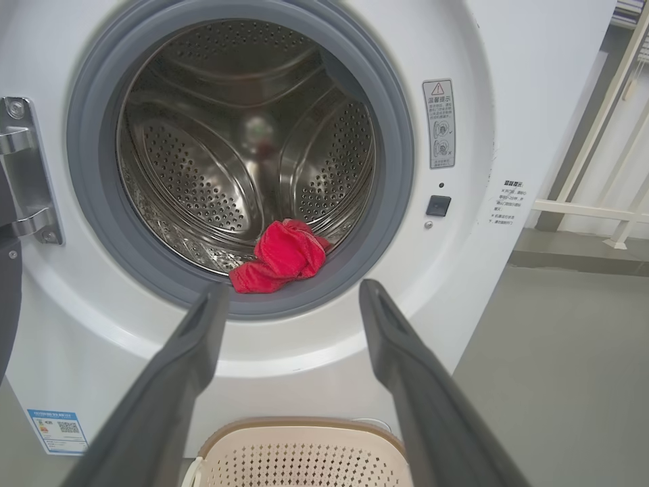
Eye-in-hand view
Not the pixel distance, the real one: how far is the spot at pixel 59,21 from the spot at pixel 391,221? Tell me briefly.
I get 34.7 cm.
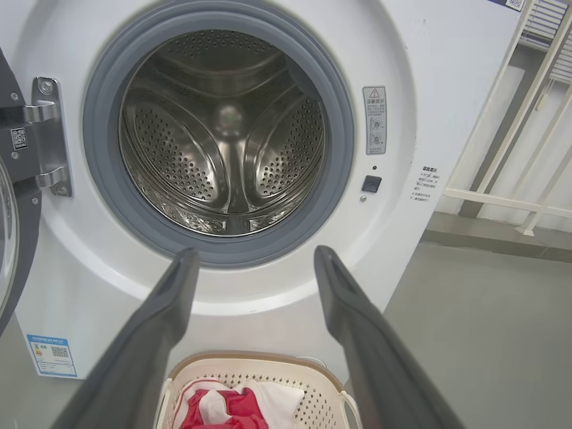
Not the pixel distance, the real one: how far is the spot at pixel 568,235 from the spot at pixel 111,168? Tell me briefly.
I get 229.7 cm.
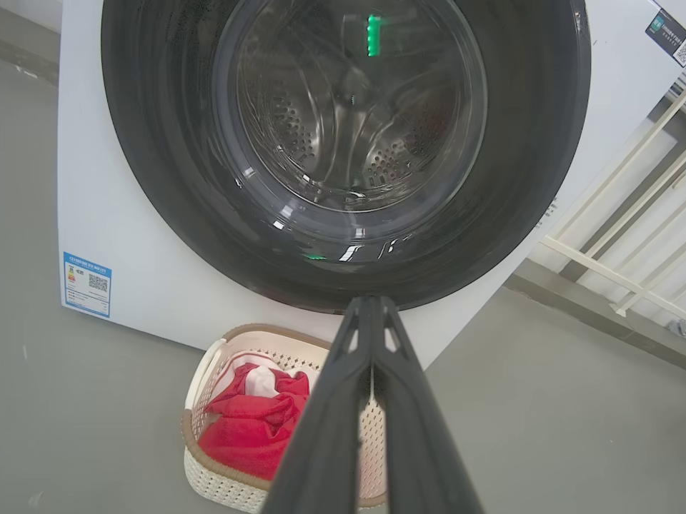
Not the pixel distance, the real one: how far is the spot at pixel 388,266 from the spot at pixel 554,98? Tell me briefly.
I get 26.4 cm.
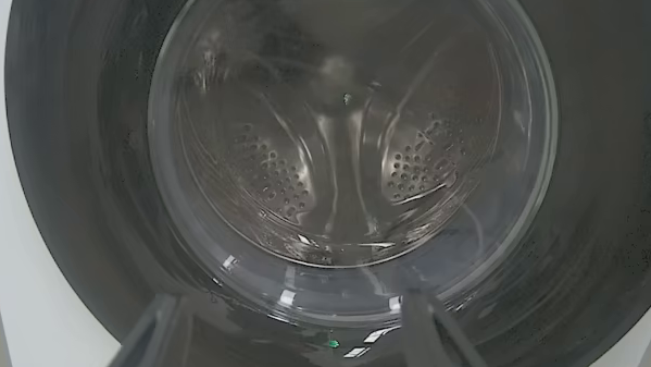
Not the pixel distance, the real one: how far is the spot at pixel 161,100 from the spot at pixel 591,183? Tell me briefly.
I get 32.6 cm.
